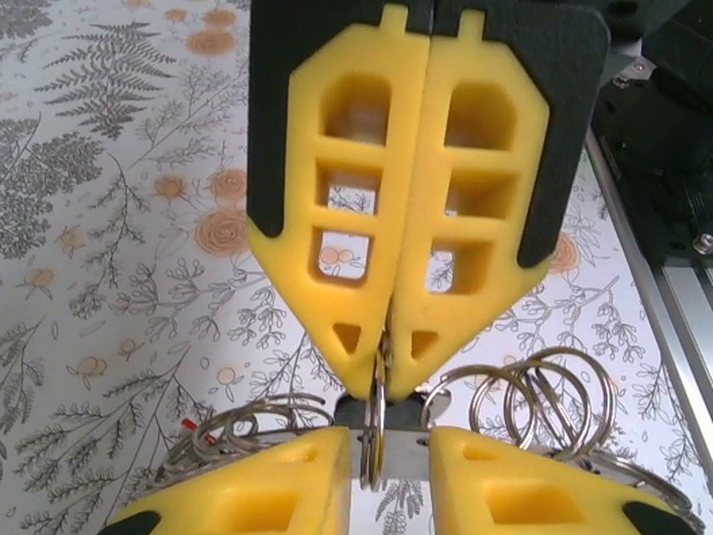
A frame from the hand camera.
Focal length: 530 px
> Checking: how far is the spot at (420, 207) from my camera right now? (Unit: cm) Answer in a sentence.
The distance between the lens and the spot at (420, 207) is 8.3 cm.
> depth from camera for the spot at (57, 160)
(Unit: cm) Answer in a sentence.
The z-distance from the camera to the spot at (57, 160) is 35.9 cm.
> With the spot at (470, 228) as zero, what's the depth of the spot at (220, 219)? (Unit: cm) Answer in a sentence.
From the viewpoint, the spot at (220, 219) is farther than the spot at (470, 228) by approximately 25.1 cm.
> What depth would a depth sensor at the camera report for the spot at (65, 151)? (Unit: cm) Answer in a sentence.
Seen from the camera, the spot at (65, 151) lies at a depth of 36.4 cm.
